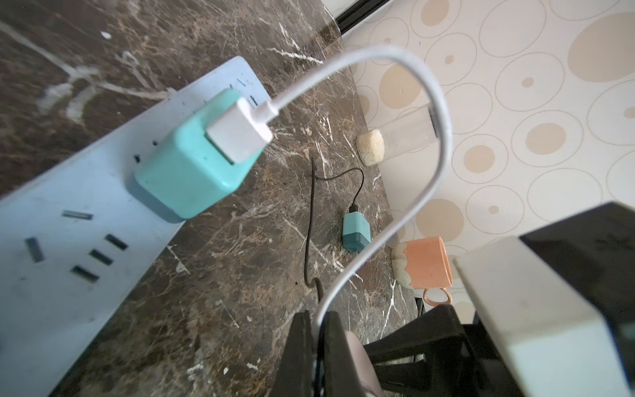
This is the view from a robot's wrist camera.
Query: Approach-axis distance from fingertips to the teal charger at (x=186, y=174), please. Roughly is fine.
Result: Estimated 7 millimeters.
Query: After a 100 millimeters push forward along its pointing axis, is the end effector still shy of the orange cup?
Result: yes
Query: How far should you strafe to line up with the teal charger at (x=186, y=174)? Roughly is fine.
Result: Roughly 43 millimeters left.
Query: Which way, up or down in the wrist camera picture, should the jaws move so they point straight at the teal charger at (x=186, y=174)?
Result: Should be up.
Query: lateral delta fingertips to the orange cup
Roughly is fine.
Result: About 201 millimeters right.
